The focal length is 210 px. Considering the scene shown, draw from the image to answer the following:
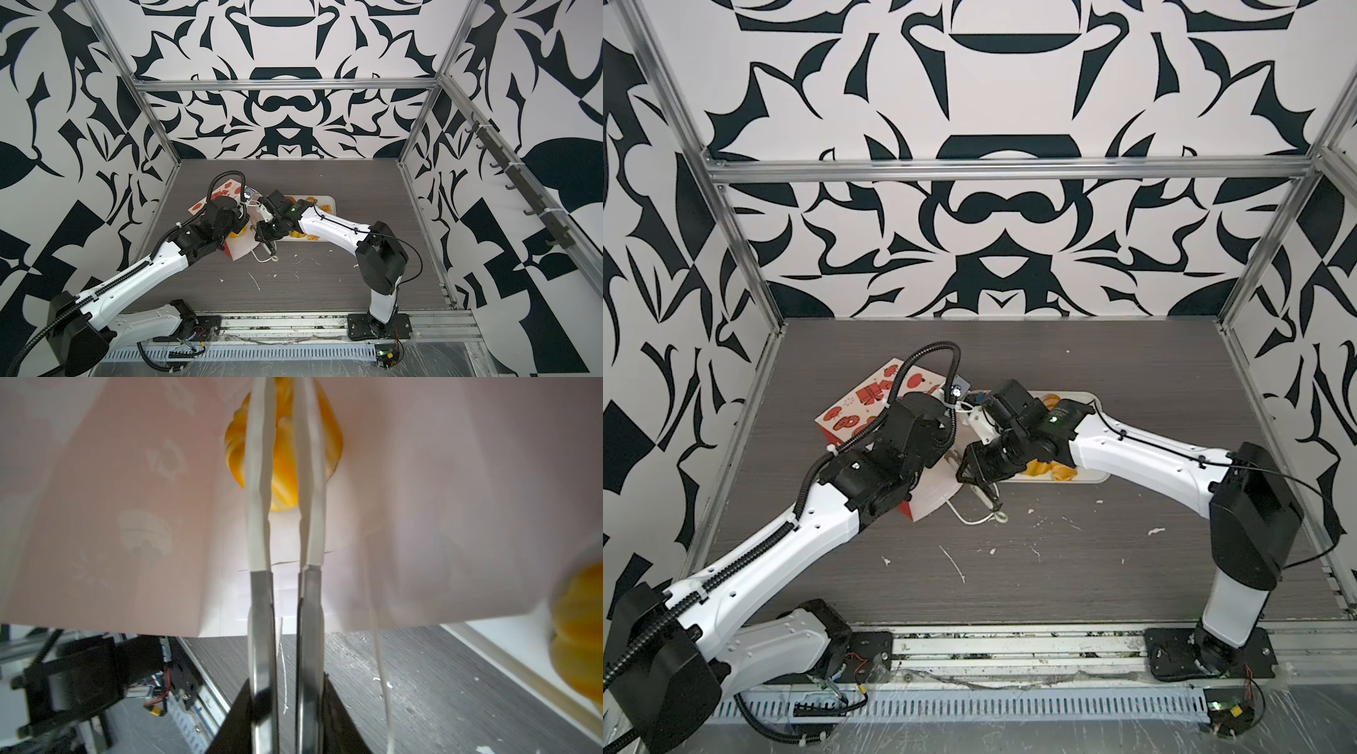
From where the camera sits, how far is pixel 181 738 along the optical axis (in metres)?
0.349

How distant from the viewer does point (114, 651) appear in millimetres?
278

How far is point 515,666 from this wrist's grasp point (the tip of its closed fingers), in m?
0.160

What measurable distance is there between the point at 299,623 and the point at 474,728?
18.2cm

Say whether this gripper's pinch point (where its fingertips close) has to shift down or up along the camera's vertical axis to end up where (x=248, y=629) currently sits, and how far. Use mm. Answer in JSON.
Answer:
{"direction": "up", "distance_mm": 30}

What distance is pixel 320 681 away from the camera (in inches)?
2.95

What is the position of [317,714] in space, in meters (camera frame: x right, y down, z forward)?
(0.010, 0.047, 0.072)

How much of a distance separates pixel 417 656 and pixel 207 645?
0.265m

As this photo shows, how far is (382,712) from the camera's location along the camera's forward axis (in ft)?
0.623

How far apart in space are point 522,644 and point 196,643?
1.160 feet

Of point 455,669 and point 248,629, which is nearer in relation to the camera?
point 248,629

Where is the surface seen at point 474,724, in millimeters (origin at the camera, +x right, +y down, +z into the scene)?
(139, 109, 157)

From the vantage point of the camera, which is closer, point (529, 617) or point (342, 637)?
point (529, 617)

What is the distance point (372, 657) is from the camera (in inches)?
7.54

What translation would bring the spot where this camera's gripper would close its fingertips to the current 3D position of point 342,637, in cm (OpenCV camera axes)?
(5.3, 1.4, 11.1)

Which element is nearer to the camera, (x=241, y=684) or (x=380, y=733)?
(x=380, y=733)

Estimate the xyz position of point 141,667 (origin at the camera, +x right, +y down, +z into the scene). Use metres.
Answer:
(-0.215, 0.138, 0.309)

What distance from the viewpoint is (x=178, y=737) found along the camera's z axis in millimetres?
353

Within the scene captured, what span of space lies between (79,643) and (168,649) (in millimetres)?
116

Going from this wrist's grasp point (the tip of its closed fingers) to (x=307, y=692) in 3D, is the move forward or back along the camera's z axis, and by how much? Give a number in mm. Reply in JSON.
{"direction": "back", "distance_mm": 21}

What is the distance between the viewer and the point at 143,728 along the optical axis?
0.414 meters

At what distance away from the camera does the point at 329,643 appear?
0.694 feet

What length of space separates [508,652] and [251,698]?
17.5cm

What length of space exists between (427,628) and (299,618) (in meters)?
0.145

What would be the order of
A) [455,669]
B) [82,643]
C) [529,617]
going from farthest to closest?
1. [82,643]
2. [455,669]
3. [529,617]

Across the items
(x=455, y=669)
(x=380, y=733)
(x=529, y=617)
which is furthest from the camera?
(x=380, y=733)

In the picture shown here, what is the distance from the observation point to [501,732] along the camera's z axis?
149 millimetres
